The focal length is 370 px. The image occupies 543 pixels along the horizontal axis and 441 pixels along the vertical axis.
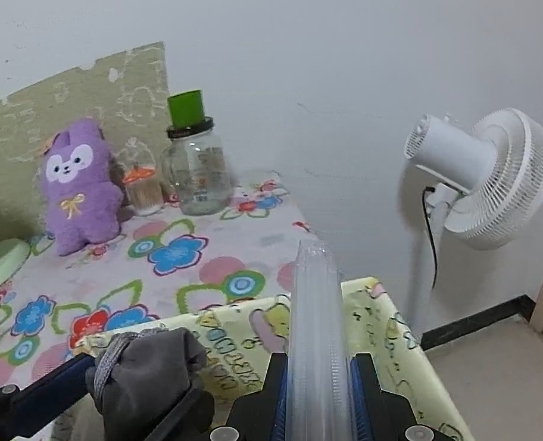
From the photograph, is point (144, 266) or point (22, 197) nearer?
point (144, 266)

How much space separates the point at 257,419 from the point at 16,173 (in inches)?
28.85

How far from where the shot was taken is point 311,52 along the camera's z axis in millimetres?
625

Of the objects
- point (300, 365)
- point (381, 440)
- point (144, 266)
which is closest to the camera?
point (381, 440)

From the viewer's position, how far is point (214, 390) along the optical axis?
0.736 ft

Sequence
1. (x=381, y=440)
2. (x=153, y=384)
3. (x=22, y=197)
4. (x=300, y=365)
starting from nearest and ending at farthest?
(x=381, y=440) → (x=300, y=365) → (x=153, y=384) → (x=22, y=197)

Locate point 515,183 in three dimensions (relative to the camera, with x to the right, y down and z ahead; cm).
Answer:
(38.6, -7.4, 49.5)

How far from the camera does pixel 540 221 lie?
914 mm

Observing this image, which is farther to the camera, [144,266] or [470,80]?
[470,80]

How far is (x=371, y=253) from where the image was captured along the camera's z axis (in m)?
0.846

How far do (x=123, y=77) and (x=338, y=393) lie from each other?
640 millimetres

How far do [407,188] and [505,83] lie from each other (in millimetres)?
369

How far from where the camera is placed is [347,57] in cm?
63.9

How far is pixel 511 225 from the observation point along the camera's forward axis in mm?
515

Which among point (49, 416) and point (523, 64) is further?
point (523, 64)

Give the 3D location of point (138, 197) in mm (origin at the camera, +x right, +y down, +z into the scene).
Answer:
(-225, -44, 593)

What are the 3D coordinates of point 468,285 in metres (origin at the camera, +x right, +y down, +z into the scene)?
(0.594, 0.187, 0.982)

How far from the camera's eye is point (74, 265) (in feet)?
1.636

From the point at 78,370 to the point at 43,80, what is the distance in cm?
61.5

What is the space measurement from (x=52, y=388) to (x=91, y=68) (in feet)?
1.960

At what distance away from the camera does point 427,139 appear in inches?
22.40

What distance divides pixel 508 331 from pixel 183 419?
4.522ft

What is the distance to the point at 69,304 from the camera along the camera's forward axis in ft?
1.349
